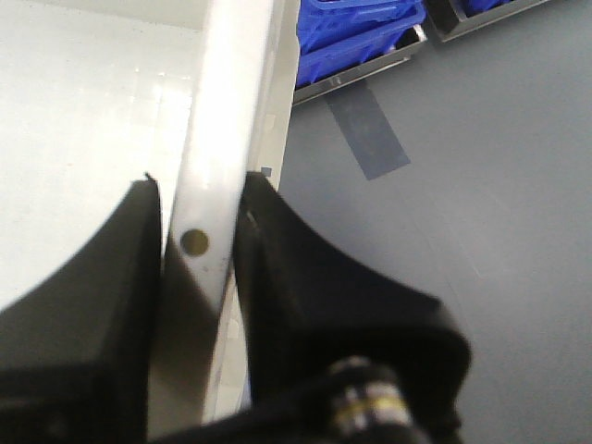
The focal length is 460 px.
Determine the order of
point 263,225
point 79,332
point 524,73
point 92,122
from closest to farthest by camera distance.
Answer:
point 79,332, point 263,225, point 92,122, point 524,73

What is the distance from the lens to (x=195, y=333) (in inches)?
4.29

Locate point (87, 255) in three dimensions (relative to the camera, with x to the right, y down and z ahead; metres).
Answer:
(-0.039, 0.010, 0.089)

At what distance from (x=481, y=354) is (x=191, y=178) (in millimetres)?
1227

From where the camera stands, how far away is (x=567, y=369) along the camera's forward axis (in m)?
1.158

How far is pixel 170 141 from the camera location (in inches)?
12.50

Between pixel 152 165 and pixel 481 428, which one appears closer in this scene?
pixel 152 165

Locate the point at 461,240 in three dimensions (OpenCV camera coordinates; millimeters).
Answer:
(429, 90, 1170)

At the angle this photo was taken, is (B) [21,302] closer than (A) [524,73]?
Yes

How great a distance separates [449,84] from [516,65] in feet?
0.596

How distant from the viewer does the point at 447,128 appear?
105.1 cm

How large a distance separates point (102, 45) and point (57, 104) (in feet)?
0.153

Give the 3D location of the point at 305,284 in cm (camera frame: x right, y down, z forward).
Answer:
(0.2, 1.2, 7.2)

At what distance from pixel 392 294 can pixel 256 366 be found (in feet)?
0.121

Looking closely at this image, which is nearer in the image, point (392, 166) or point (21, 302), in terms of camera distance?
point (21, 302)

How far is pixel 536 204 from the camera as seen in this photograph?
116.0 cm

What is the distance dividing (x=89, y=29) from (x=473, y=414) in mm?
1203

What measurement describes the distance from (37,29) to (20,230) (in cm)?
13.8

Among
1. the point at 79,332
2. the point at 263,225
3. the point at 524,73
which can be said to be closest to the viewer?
the point at 79,332

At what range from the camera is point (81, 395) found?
0.052 metres

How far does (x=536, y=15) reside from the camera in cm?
123.1

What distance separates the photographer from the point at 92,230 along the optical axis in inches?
12.17

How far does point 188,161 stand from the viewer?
0.359 feet
